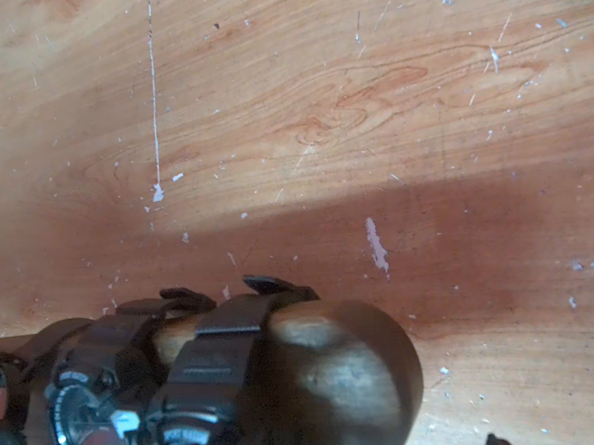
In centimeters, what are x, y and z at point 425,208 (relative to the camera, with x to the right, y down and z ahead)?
(6.6, -0.6, 18.8)

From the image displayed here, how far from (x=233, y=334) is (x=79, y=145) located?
0.308 metres

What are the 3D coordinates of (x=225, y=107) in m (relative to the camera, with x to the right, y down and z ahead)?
(-0.047, -0.073, 0.277)

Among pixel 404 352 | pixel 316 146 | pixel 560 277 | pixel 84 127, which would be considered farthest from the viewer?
pixel 84 127

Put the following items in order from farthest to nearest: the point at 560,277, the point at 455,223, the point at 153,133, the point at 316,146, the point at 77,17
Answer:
the point at 77,17 > the point at 153,133 > the point at 316,146 > the point at 455,223 > the point at 560,277

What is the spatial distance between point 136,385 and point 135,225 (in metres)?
0.190

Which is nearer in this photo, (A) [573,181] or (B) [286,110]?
(A) [573,181]

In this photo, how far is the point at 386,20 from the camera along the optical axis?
0.720 ft

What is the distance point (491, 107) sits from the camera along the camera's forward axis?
0.586ft

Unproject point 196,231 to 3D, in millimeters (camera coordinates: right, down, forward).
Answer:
(-66, 6, 271)

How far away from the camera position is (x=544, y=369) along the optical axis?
0.147m

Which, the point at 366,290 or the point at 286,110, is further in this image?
the point at 286,110

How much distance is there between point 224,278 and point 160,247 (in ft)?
0.213

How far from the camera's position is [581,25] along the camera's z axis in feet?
0.535

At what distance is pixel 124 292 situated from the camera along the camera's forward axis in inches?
11.79

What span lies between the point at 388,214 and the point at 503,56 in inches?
3.59

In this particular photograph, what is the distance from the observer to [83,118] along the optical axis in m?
0.368

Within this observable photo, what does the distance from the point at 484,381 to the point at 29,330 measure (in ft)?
1.203

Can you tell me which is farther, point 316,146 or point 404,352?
point 316,146

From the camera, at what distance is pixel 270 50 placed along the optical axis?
0.864 ft

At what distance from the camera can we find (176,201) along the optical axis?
28.7 cm

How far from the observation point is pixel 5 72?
0.462 meters

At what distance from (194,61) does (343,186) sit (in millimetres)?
161
